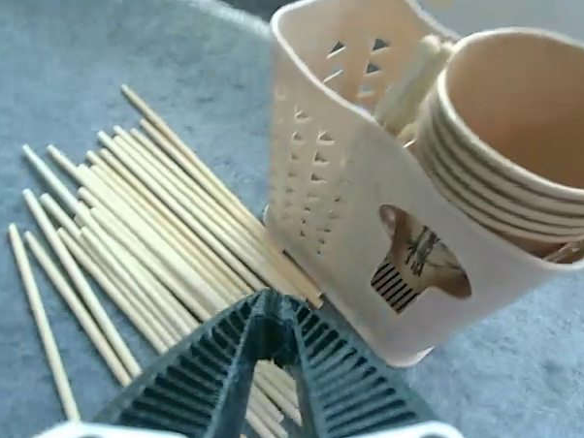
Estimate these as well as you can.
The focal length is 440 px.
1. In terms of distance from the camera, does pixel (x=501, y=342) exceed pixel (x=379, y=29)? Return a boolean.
True
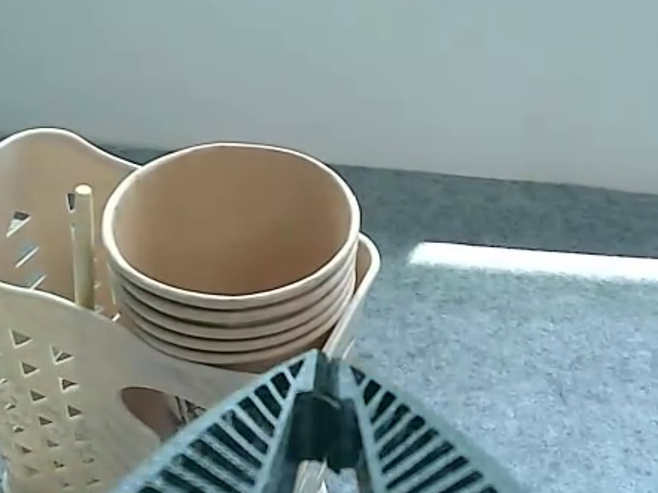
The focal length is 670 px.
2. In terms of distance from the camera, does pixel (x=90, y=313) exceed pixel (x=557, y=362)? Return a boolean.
False
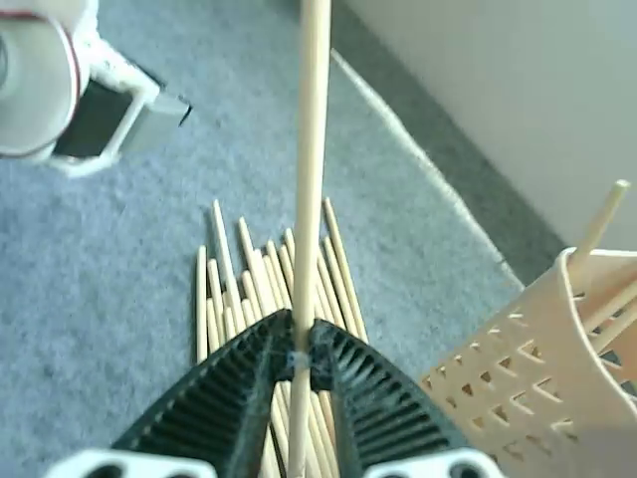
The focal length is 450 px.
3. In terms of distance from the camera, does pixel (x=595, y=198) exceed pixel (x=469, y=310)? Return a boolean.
True
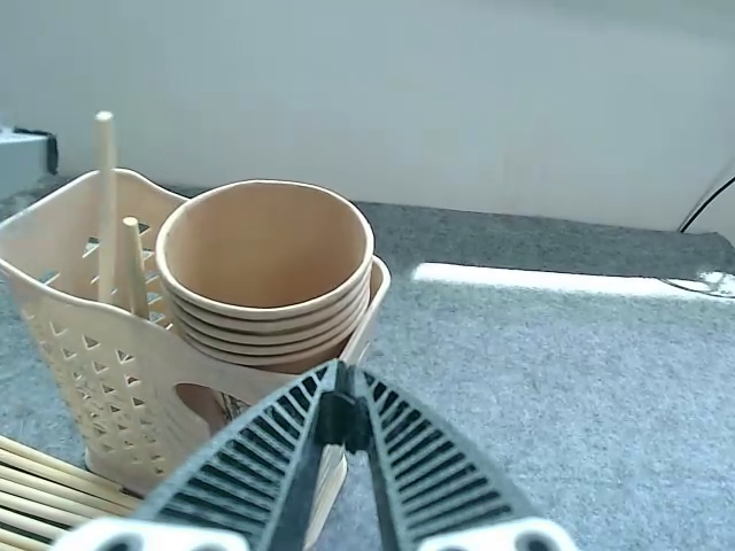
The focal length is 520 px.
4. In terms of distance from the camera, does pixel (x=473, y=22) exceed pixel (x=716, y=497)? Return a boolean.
True
